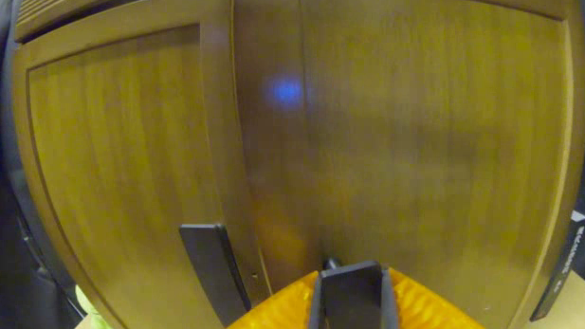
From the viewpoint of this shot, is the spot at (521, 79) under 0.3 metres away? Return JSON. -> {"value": true}
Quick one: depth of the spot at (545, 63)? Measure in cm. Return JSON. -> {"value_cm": 14.5}
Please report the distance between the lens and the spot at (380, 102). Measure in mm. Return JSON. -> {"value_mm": 151}
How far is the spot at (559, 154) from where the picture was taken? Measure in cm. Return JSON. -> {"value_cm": 17.2}
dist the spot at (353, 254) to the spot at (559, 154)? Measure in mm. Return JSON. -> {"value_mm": 187}
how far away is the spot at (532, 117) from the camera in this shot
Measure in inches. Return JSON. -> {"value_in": 6.2}
